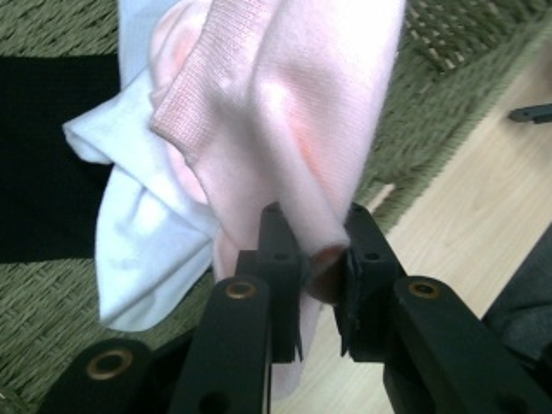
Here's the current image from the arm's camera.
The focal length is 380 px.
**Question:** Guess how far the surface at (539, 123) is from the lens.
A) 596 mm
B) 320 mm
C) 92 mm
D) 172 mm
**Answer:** B

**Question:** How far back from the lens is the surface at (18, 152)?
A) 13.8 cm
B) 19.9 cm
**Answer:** B

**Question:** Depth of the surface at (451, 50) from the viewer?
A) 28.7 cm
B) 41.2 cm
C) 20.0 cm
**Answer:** A

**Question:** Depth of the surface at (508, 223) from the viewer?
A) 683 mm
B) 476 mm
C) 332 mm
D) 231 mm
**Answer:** C

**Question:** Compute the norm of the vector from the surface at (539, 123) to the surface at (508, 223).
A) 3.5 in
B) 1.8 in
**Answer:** A

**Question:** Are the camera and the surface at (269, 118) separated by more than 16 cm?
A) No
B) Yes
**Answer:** A

